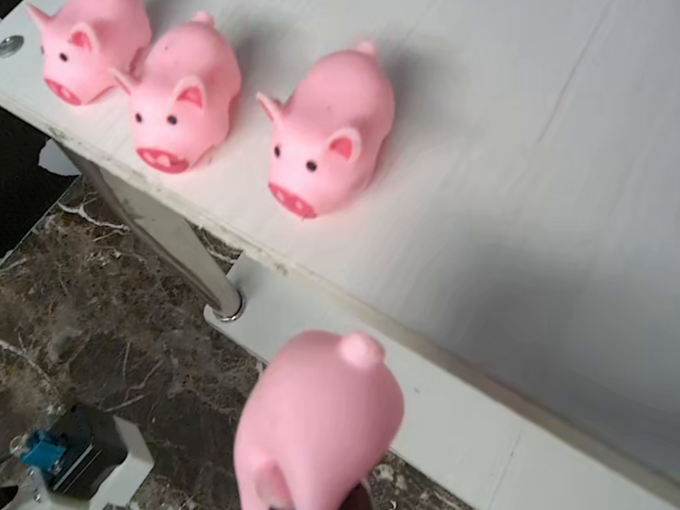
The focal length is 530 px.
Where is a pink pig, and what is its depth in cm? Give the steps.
Pixel: (97, 34)
Opposite edges: (44, 60), (148, 17)
Size in pixels = sqrt((148 - 44)^2 + (60 - 17)^2) = 113 px
Real size ≈ 4.1 cm
Distance = focal length * real size / size in pixels = 530 * 4.1 / 113 = 19.2 cm
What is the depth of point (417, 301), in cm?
13.9
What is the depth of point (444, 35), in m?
0.184
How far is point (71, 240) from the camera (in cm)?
62.9
